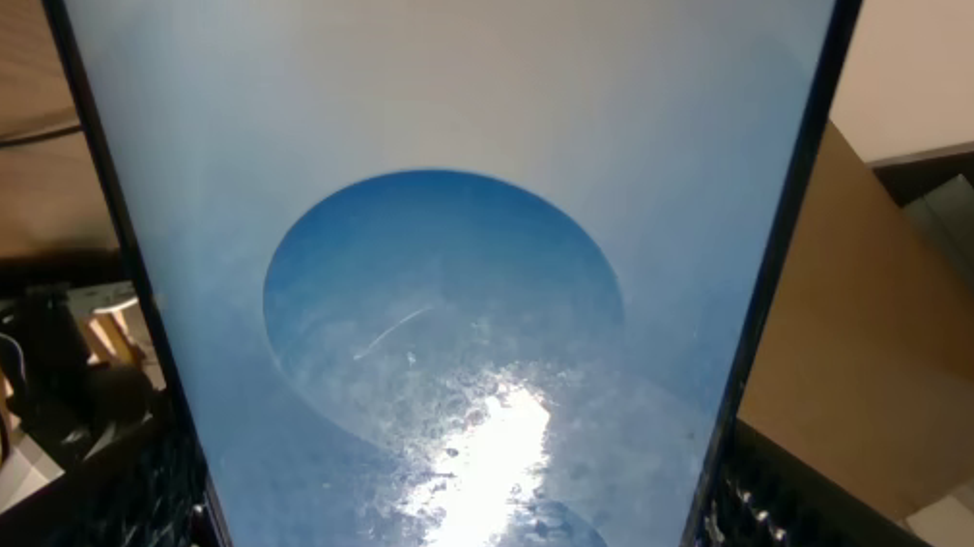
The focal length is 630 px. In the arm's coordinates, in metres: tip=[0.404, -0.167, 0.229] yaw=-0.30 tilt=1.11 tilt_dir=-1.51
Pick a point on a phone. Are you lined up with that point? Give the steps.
Phone: at (453, 91)
Where the gripper would land if lowered vertically: (445, 447)
Error right in the image ≈ 0.025 m
Error up in the image ≈ 0.036 m
Image right, in the arm's axes = (cos(yaw), sin(yaw)) = (cos(-0.30), sin(-0.30)) = (0.955, -0.296)
Image up, in the arm's axes = (-sin(yaw), cos(yaw)) = (0.296, 0.955)
Move = error right · image right + error up · image up = 0.025 · (0.955, -0.296) + 0.036 · (0.296, 0.955) = (0.035, 0.027) m
Goal = tip + move = (0.404, -0.167) + (0.035, 0.027) = (0.439, -0.140) m
Distance to move = √(0.035² + 0.027²) = 0.044 m
Lined up (within 0.02 m)? 0.044 ≥ 0.02, so no
